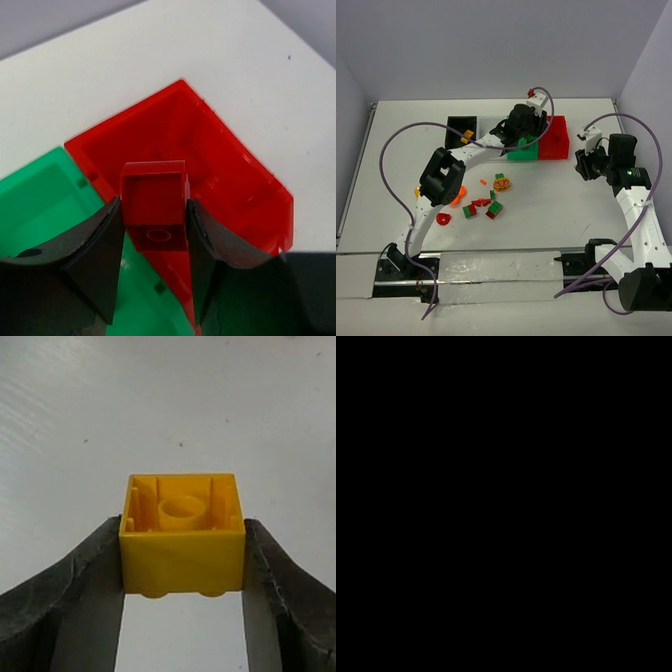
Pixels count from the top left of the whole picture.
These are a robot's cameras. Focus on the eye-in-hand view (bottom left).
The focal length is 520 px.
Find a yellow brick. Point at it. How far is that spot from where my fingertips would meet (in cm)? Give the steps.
Where the fingertips would meet: pixel (184, 531), depth ≈ 14.9 cm
Yellow brick: pixel (182, 533), depth ≈ 13.4 cm
Forward = object depth - fingertip depth = 13.4 - 14.9 = -1.5 cm
Right of the fingertips ≈ 0.0 cm
Down from the fingertips ≈ -0.1 cm
Total distance = √(forward² + right² + down²) = √((-1.5)² + 0.0² + (-0.1)²) = 1.5 cm
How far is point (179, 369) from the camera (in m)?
0.325
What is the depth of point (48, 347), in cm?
31.7
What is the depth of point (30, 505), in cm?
31.7
